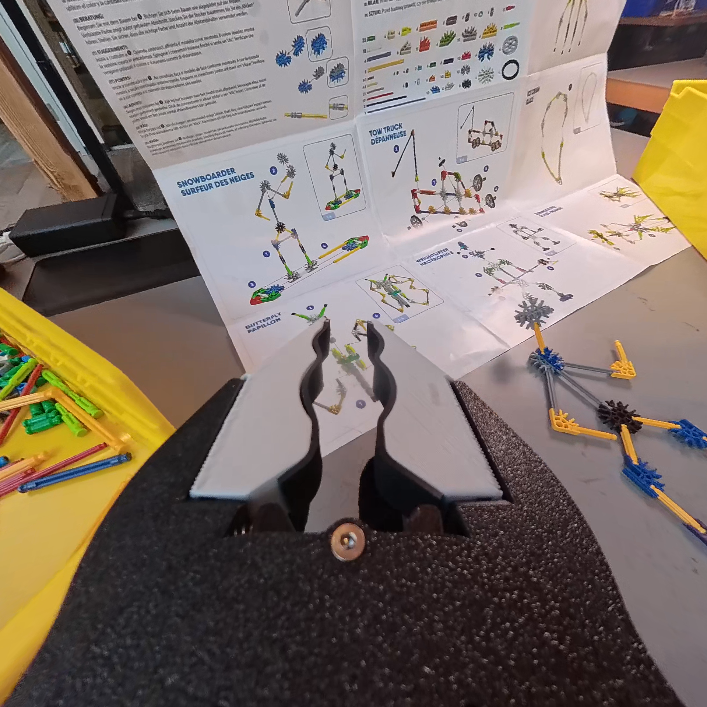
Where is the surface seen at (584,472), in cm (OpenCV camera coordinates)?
(13.5, 7.0, 17.3)

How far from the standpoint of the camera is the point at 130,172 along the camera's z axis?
2337mm

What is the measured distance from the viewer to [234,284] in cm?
26.9

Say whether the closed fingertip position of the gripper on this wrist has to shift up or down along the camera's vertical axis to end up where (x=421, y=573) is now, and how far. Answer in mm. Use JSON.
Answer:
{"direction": "down", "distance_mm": 50}

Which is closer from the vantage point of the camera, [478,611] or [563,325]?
[478,611]

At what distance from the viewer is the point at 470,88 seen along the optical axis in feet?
0.97

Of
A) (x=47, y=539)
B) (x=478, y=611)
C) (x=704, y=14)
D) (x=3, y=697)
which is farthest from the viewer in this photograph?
(x=704, y=14)

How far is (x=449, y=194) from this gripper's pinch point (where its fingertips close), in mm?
283

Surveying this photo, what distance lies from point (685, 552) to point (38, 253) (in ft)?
1.94

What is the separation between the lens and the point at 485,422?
0.267ft

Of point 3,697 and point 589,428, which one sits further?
point 589,428

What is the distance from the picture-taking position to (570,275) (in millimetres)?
290

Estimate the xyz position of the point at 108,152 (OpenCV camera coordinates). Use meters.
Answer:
(-2.185, -1.797, 2.649)

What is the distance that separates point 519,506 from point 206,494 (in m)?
0.07

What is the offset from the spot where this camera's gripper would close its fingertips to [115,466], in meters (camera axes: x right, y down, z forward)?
(-0.144, 0.083, 0.027)

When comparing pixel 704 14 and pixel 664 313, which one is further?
pixel 704 14

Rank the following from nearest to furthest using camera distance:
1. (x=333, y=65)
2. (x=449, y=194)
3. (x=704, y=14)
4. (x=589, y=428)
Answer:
(x=589, y=428) → (x=333, y=65) → (x=449, y=194) → (x=704, y=14)

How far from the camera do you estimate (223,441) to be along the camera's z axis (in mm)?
75

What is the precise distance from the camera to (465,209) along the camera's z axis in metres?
0.36

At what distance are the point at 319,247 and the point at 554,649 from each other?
0.30m

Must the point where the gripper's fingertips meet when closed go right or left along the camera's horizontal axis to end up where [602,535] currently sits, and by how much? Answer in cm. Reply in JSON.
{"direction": "right", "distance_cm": 12.9}

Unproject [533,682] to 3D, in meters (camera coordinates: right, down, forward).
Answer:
(0.023, 0.042, 0.038)

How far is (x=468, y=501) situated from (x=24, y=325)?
0.18 meters

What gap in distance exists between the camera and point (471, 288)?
0.28 metres

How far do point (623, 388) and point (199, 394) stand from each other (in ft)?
0.99

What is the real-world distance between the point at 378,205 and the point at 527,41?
0.21 m

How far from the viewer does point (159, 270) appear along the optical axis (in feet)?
1.03
